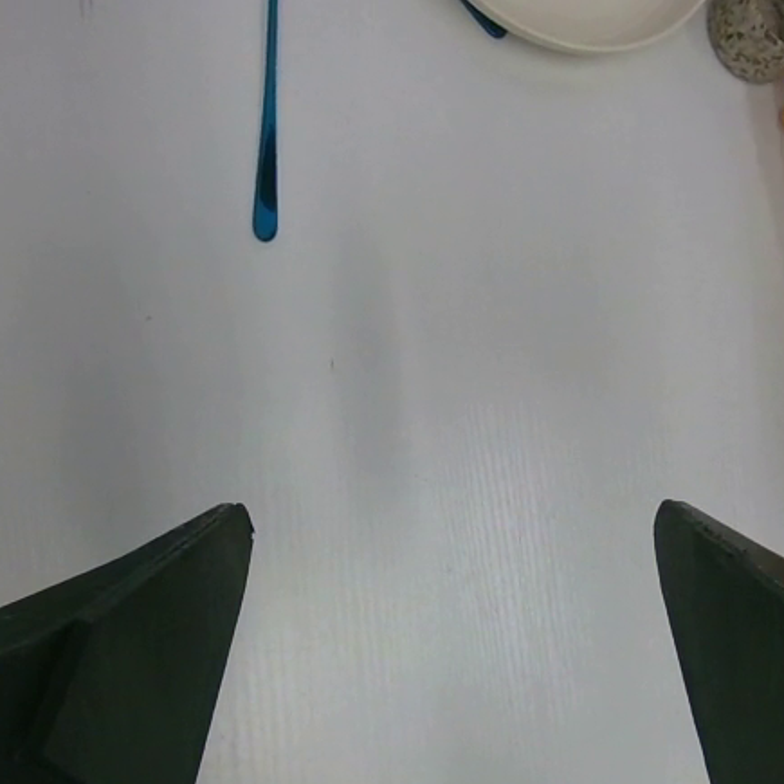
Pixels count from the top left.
between the blue spoon at (265, 213) and the small grey round dish at (763, 36), the one farther from the fingertips is the small grey round dish.
Carrying the small grey round dish at (763, 36) to the plate at (577, 24) means a horizontal move to the left in the frame.
